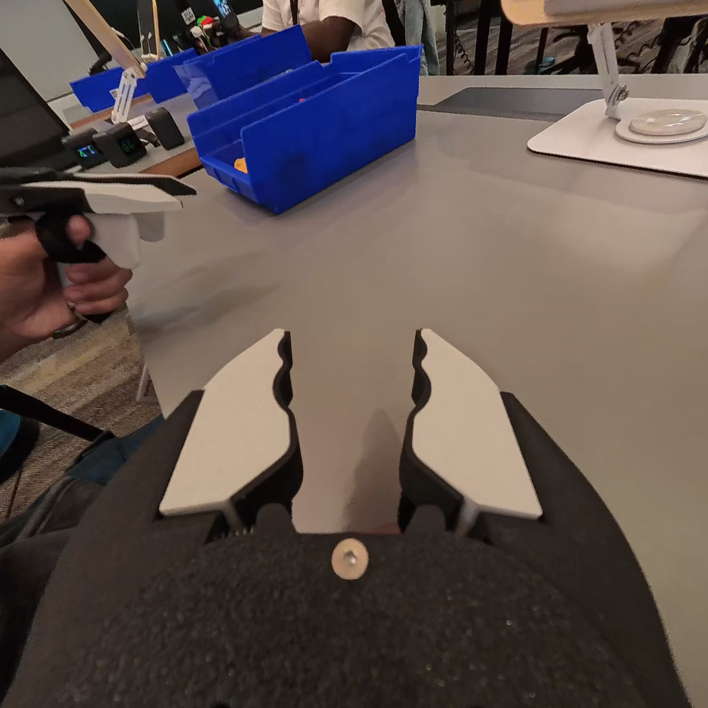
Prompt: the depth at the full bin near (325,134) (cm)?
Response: Approximately 38.0 cm

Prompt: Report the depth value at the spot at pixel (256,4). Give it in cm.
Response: Approximately 295.4 cm

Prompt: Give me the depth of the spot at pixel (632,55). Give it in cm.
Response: Approximately 213.6 cm

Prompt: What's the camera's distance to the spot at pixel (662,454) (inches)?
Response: Approximately 5.8 in

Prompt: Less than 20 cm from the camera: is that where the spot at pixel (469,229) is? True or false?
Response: False

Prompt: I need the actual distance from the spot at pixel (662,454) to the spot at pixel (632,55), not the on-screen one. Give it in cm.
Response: Approximately 349.3 cm

